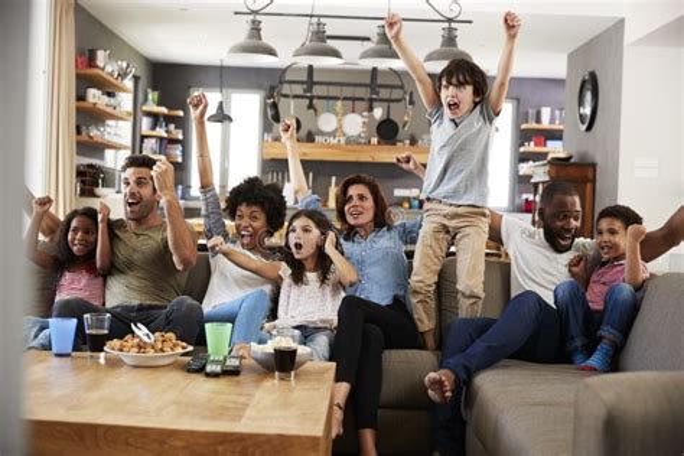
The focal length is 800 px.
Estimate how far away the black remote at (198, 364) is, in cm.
209.2
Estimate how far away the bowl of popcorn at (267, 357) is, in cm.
206.6
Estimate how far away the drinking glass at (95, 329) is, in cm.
221.3
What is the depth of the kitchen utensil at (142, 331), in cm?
220.1
